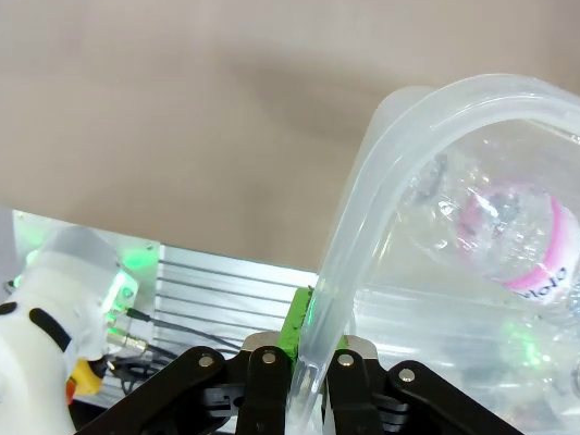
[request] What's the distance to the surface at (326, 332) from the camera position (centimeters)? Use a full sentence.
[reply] In camera coordinates, the surface at (326, 332) has a depth of 11.4 cm.
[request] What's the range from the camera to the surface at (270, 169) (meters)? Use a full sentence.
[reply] Looking through the camera, the surface at (270, 169) is about 0.351 m away.
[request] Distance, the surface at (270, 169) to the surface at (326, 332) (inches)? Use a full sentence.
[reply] The actual distance between the surface at (270, 169) and the surface at (326, 332) is close to 9.9 in.
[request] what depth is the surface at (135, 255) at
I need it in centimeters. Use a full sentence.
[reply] In this image, the depth of the surface at (135, 255) is roughly 52.9 cm.
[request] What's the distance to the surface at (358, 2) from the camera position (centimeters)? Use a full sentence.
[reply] The estimated depth of the surface at (358, 2) from the camera is 29.5 cm.
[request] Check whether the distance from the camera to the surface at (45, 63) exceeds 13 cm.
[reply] yes
